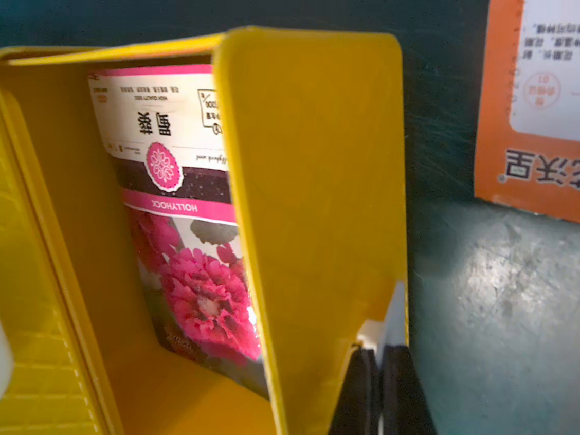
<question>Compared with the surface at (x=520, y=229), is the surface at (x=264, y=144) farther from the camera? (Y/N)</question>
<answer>N</answer>
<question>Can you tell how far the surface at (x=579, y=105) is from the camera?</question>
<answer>7.8 cm</answer>
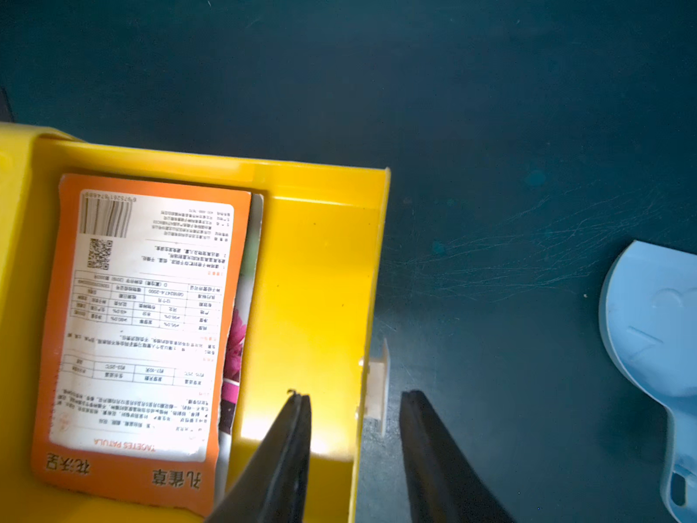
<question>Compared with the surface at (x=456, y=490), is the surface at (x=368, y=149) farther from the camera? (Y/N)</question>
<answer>Y</answer>
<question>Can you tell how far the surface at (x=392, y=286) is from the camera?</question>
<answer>31.5 cm</answer>
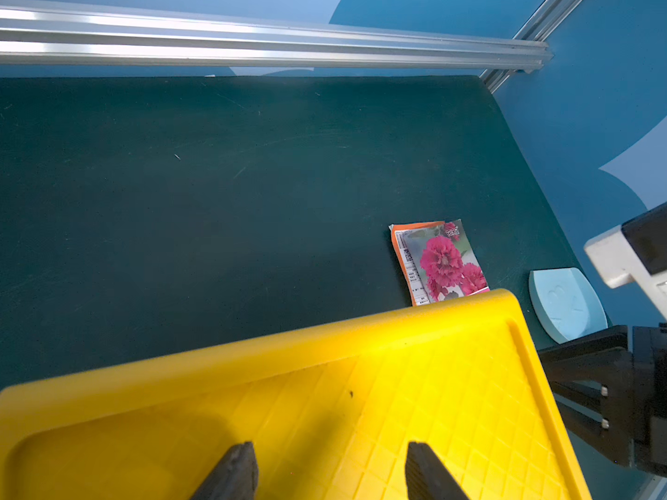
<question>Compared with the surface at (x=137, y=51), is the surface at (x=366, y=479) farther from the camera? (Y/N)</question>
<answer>N</answer>
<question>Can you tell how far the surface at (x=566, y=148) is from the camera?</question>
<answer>59.4 cm</answer>
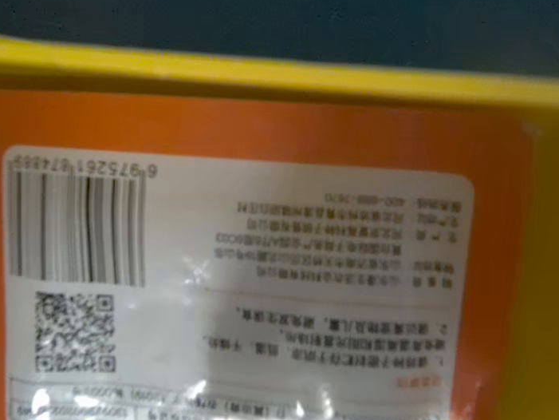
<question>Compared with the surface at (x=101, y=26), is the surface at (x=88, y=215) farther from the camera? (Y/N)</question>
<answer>N</answer>
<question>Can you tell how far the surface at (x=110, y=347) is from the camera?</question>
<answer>13.1 cm</answer>
